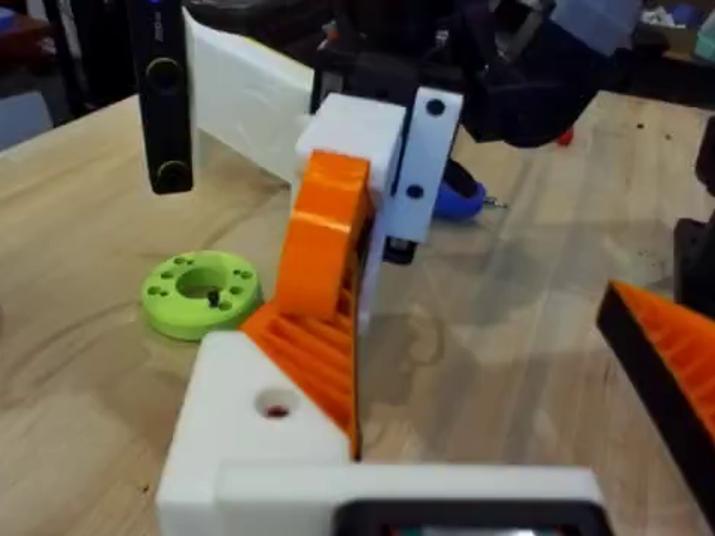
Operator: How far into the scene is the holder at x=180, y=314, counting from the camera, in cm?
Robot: 38.2 cm
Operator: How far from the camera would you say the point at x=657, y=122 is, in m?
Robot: 0.786 m
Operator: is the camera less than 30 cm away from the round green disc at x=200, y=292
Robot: no
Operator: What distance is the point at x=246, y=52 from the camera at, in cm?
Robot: 26.4 cm
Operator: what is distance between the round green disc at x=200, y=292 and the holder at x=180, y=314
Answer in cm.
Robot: 4.8 cm
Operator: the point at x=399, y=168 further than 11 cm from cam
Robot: yes
